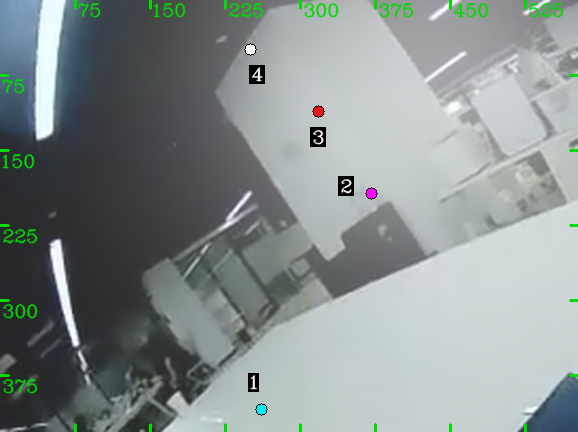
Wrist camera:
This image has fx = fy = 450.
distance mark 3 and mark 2 0.66 meters.
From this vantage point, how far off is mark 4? 3.19 meters.
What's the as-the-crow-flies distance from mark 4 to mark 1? 2.83 meters.
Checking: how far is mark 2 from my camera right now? 2.78 meters.
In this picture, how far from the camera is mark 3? 2.89 meters.
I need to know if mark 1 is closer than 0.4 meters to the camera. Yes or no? No.
